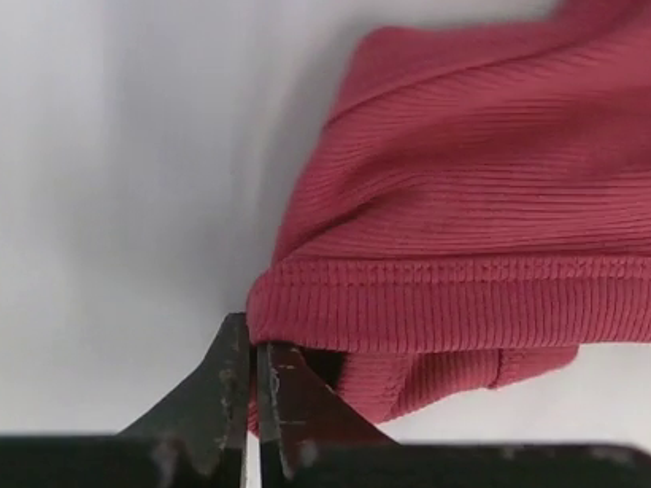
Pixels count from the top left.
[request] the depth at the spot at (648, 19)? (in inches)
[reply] about 5.2 inches
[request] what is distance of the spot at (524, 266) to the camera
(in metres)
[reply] about 0.139 metres
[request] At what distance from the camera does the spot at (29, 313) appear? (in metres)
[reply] about 0.145 metres
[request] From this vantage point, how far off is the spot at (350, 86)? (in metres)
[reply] about 0.134 metres
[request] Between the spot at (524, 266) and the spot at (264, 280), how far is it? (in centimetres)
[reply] about 5.7 centimetres
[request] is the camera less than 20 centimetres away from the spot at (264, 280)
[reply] yes
